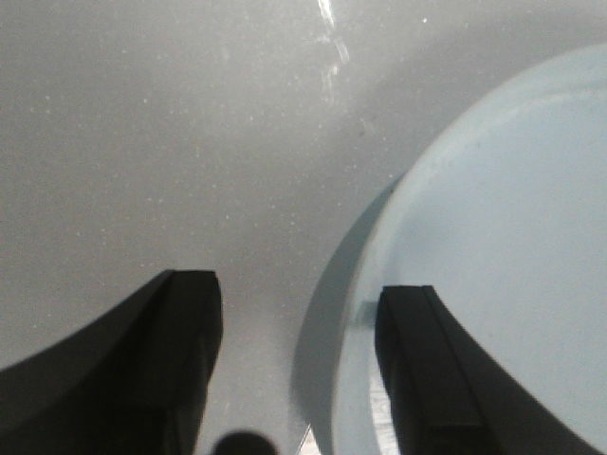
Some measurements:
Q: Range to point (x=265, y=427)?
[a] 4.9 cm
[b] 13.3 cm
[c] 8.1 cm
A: b
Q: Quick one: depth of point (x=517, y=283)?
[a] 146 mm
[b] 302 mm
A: a
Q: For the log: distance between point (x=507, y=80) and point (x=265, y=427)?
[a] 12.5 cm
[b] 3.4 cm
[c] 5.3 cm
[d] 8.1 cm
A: a
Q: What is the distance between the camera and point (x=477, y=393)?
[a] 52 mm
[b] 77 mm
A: b
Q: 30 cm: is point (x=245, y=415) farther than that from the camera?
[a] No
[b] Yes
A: a
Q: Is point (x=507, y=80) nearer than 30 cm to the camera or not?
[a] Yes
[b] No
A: a
